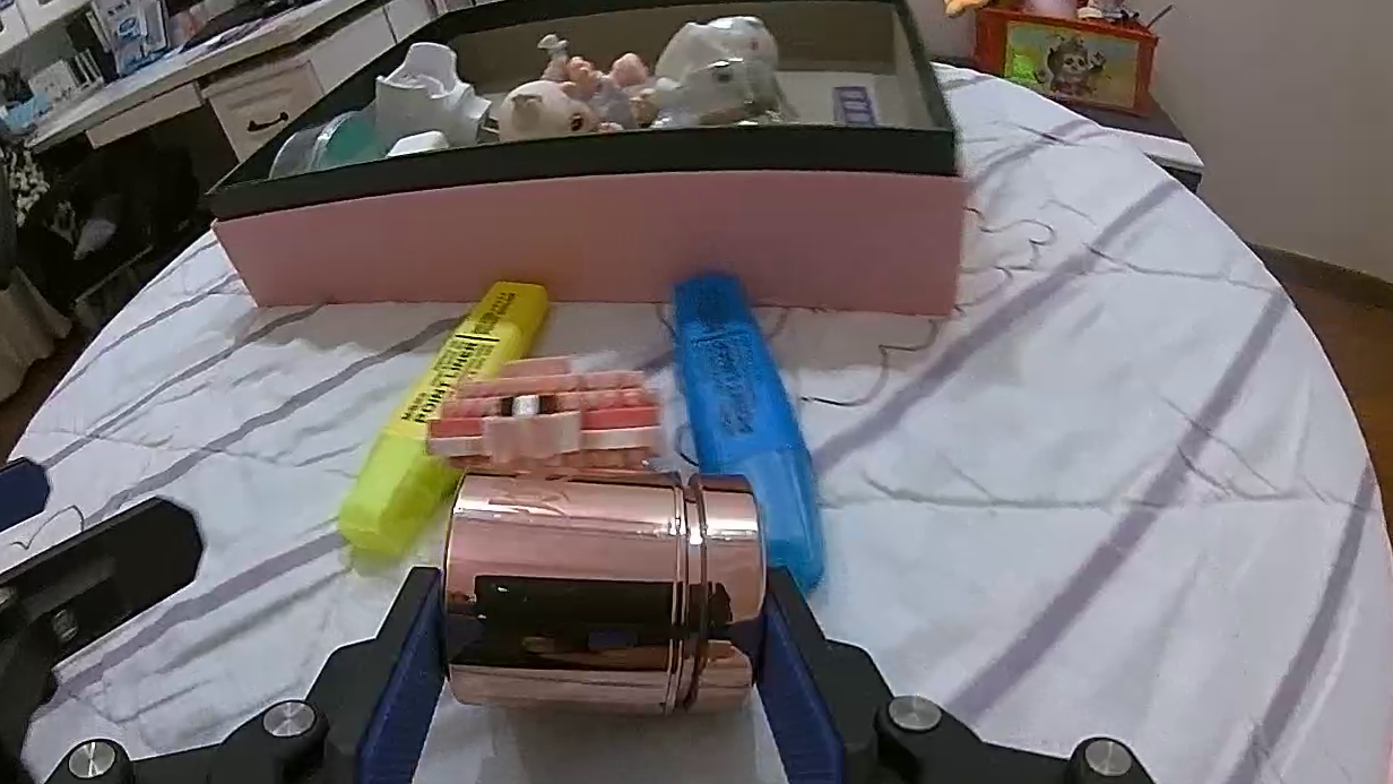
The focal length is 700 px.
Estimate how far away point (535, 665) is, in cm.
10.2
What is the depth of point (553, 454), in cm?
13.7
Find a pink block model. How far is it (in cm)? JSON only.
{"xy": [547, 422], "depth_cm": 13.8}
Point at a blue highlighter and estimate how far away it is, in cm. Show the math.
Position in the image: (745, 416)
Edge pixels: (692, 455), (798, 419)
Apparent span = sqrt((798 - 692)^2 + (455 - 419)^2) = 112 px
True span: about 2.6 cm
Depth = focal length * true span / apparent span = 700 * 2.6 / 112 = 16.2 cm
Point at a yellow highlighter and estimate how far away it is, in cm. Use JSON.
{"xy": [405, 465], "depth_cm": 17.3}
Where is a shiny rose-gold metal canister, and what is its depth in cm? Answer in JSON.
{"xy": [604, 586], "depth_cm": 10.0}
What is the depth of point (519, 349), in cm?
21.0
